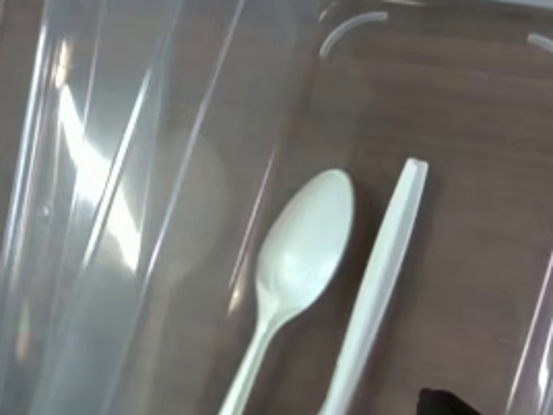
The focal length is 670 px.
So how far away from us is point [358, 372] in this picture, in mm?
254 mm
I want to know how far point [221, 87] is from the camera. (in mm)
249 mm
How far off is point [44, 343] from whoever took this picture, in mm?
287 mm
what is distance of point [374, 25] to the camera
(in mm)
281 mm
What's the z-distance of point [454, 23] from the camera, in mm?
270 mm
I need to know if point [362, 48] is closer than 700 mm to the camera.
Yes
